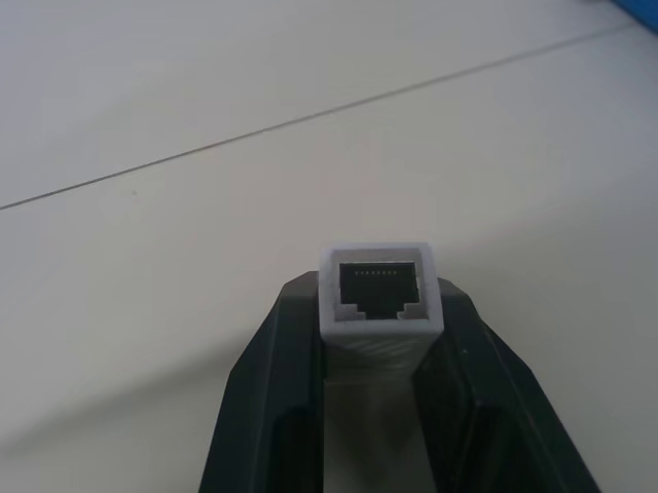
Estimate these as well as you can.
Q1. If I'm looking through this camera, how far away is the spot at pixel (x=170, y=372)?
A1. 0.095 metres

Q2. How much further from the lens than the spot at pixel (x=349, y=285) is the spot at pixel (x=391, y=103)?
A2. 0.078 metres

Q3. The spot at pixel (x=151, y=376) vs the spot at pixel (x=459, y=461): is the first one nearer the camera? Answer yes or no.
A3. no

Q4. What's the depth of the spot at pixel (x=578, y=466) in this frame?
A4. 0.054 metres

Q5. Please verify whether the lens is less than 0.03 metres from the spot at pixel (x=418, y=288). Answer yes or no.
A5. no

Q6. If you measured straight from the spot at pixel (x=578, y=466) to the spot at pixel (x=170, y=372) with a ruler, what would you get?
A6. 0.082 metres

